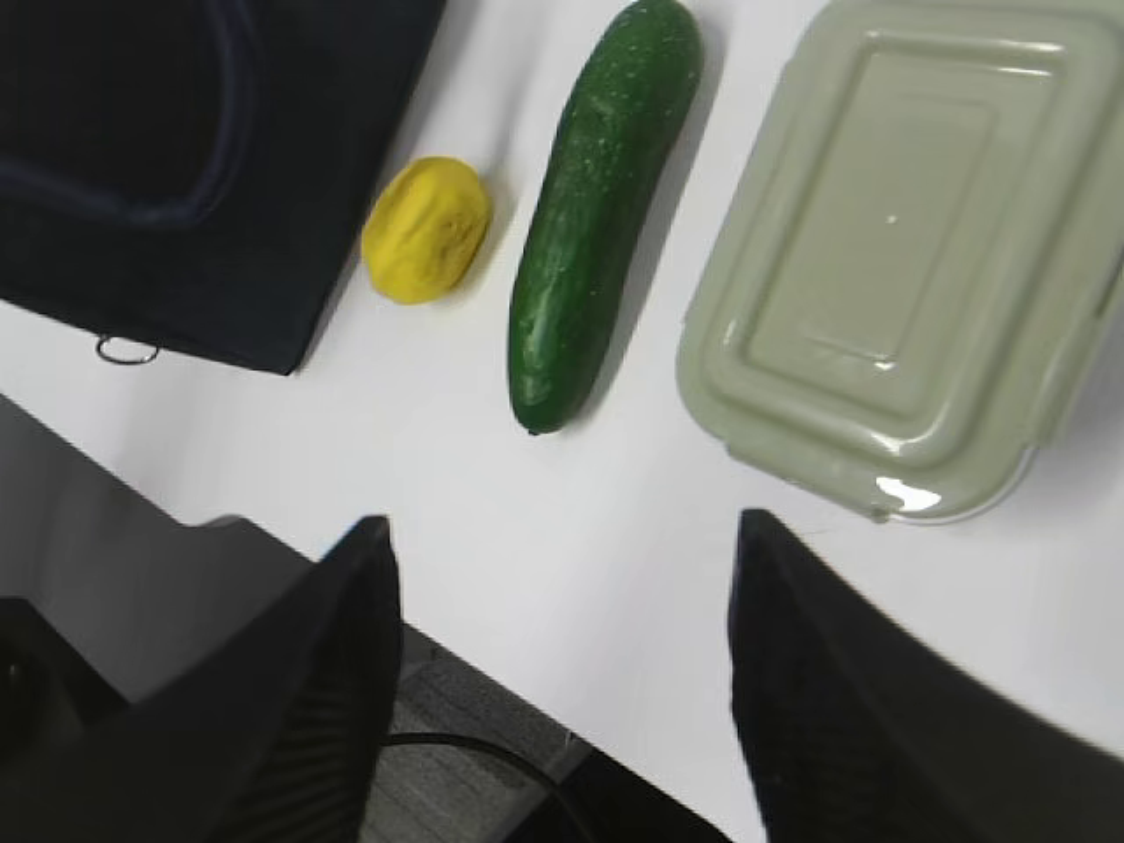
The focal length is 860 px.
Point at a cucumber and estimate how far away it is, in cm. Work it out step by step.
Pixel: (601, 201)
Edges: (541, 195), (641, 229)
Span in the image = √((641 - 541)² + (229 - 195)²) = 106 px
Actual span ≈ 4.1 cm
Depth = focal length · actual span / span in the image = 860 · 4.1 / 106 = 33.3 cm
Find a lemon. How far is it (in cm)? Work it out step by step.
Pixel: (424, 230)
Edges: (392, 299), (461, 160)
Span in the image = √((461 - 392)² + (299 - 160)²) = 155 px
Actual span ≈ 6.9 cm
Depth = focal length · actual span / span in the image = 860 · 6.9 / 155 = 38.3 cm
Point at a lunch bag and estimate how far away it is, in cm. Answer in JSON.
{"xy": [195, 167], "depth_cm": 33.6}
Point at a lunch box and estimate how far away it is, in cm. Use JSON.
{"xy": [905, 264], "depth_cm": 22.9}
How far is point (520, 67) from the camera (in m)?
0.41
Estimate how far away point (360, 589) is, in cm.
9.7
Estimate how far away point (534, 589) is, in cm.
36.0
